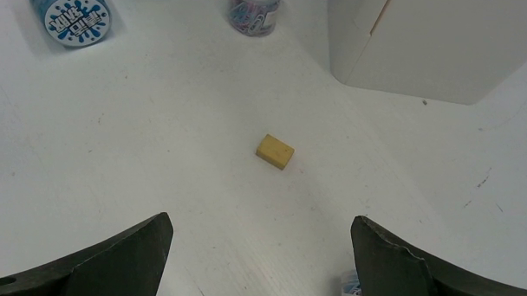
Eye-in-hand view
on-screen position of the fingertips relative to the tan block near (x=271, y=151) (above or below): below
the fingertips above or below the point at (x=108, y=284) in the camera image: above
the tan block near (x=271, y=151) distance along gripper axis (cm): 16
